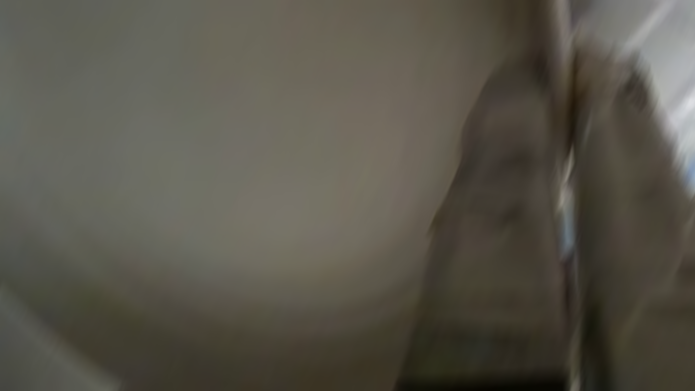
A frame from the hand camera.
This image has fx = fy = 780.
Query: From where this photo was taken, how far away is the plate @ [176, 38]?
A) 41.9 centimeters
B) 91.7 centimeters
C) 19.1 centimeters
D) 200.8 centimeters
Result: C)
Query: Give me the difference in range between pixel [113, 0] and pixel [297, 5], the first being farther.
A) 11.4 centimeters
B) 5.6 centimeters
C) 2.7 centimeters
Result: C)
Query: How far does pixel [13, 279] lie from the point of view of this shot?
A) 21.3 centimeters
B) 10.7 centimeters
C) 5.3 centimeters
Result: A)
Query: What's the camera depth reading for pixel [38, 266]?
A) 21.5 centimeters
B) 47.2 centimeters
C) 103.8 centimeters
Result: A)
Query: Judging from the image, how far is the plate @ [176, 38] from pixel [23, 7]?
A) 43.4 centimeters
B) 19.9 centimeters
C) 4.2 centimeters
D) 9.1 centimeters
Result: C)
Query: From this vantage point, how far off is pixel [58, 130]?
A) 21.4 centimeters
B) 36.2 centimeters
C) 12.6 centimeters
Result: A)
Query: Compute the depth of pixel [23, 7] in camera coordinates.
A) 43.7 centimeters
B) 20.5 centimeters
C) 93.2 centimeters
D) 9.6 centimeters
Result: B)
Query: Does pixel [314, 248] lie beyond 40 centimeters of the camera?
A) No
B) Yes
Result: A)
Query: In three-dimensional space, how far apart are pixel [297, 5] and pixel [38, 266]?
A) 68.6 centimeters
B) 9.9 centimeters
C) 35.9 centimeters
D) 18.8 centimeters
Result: B)
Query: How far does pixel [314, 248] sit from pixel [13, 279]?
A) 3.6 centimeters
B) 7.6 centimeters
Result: B)
